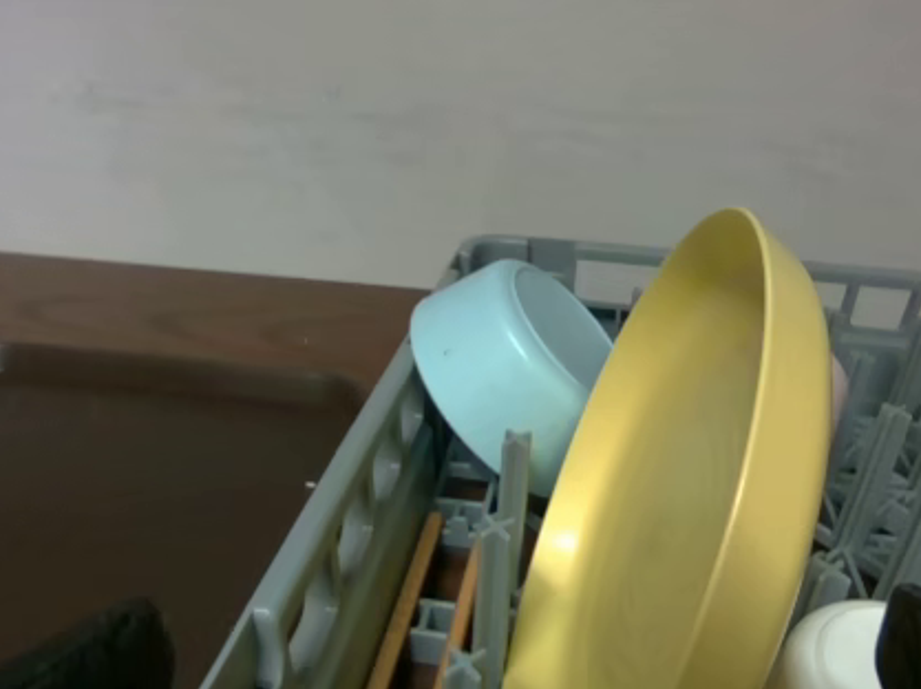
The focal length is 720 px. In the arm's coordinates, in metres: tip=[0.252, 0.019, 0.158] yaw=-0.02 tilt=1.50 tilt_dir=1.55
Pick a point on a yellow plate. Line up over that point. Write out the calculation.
Yellow plate: at (681, 515)
Where the gripper would land: below the picture
Error right in the picture ~ 0.057 m
Error up in the picture ~ 0.118 m
Picture right, in the arm's axes = (cos(yaw), sin(yaw)) = (cos(-0.02), sin(-0.02)) = (1.000, -0.020)
Picture up, in the arm's axes = (-sin(yaw), cos(yaw)) = (0.020, 1.000)
Move = error right * picture right + error up * picture up = 0.057 * (1.000, -0.020) + 0.118 * (0.020, 1.000) = (0.059, 0.117) m
Target = tip + move = (0.252, 0.019) + (0.059, 0.117) = (0.311, 0.136) m
Length of the move = sqrt(0.059**2 + 0.117**2) = 0.131 m
Lined up to begin with (within 0.02 m)? 0.131 >= 0.02, so no
